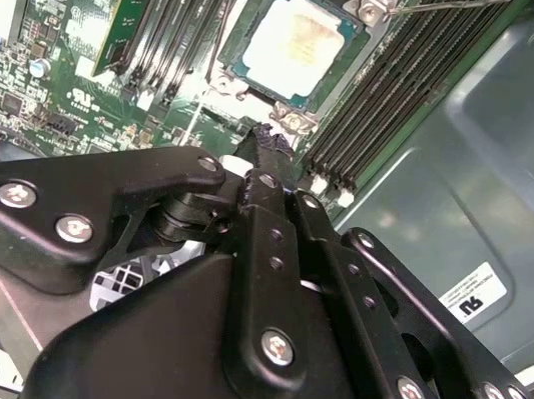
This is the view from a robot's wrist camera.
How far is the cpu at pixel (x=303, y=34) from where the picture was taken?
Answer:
approx. 0.204 m
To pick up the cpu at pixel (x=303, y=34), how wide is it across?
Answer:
approx. 0.043 m
